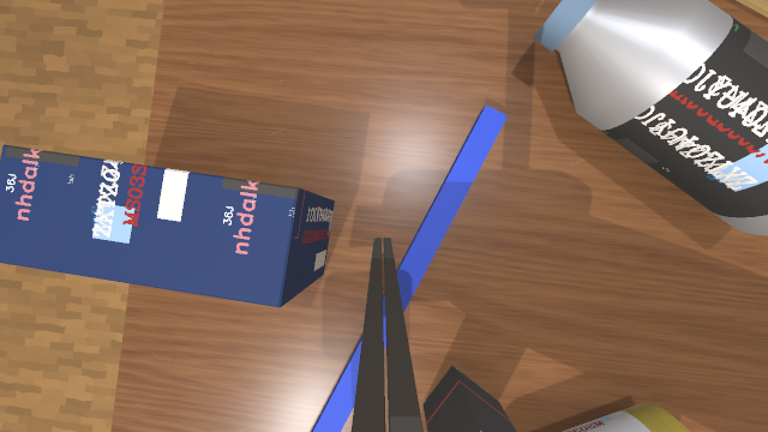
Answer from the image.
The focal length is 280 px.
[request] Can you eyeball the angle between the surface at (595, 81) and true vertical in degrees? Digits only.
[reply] 14
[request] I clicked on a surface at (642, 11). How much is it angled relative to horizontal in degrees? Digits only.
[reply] 30
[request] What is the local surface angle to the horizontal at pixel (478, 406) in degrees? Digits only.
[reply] 90
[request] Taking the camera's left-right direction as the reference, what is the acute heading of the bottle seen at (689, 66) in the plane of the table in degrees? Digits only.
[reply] 38
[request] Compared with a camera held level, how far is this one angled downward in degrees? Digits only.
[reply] 88
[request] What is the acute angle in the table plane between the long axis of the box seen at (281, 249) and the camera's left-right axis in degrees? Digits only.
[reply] 8
